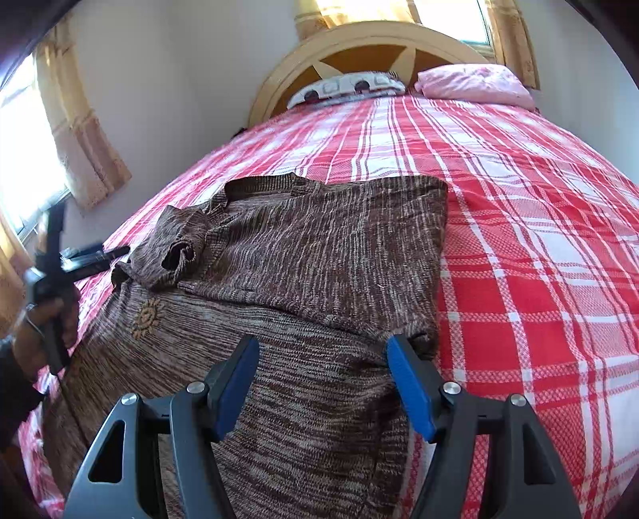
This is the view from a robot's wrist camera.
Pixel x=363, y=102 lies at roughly 90.8 cm from the camera.
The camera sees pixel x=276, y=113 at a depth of 148.7 cm.
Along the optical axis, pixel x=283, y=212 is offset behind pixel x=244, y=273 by 5.5 cm.
